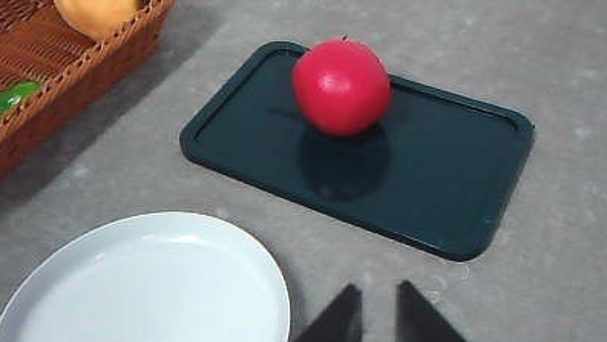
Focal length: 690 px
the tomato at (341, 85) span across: 0.074 metres
